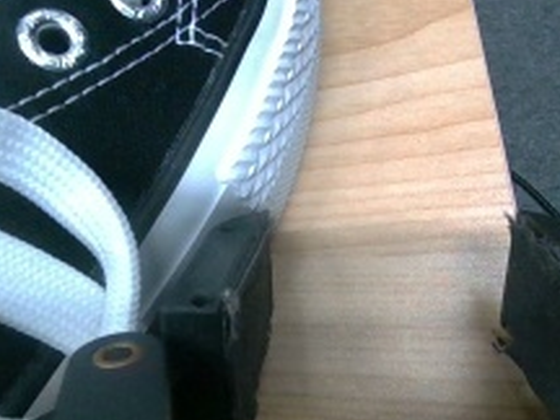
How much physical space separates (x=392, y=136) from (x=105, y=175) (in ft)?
0.23

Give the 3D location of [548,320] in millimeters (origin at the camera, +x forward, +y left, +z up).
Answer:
(76, -38, -16)

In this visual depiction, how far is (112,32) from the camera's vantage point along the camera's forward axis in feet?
0.32

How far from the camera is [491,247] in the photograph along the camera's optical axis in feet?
0.37

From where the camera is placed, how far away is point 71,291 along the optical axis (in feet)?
0.27

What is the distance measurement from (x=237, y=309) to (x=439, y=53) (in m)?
0.11

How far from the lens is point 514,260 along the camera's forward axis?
0.284 feet

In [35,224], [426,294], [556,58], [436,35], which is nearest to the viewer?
[35,224]

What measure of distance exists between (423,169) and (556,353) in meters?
0.06

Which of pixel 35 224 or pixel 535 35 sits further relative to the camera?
pixel 535 35

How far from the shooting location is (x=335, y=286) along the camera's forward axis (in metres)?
0.11

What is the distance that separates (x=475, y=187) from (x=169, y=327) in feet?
0.27

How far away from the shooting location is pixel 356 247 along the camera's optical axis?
116mm

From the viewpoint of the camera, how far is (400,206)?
0.397 feet

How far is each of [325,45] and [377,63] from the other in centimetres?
1.5

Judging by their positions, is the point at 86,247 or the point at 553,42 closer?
the point at 86,247

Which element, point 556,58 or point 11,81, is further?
point 556,58

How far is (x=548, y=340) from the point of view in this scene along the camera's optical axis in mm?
76

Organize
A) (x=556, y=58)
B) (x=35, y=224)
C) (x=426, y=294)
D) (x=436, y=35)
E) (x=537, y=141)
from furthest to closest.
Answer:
(x=556, y=58) → (x=537, y=141) → (x=436, y=35) → (x=426, y=294) → (x=35, y=224)

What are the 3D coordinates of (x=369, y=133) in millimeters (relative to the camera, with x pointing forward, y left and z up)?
(133, -21, 18)

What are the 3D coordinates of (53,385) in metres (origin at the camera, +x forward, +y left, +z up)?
(0.077, 0.030, -0.023)

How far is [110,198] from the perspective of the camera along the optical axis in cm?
8.4

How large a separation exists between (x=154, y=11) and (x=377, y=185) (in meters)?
0.06
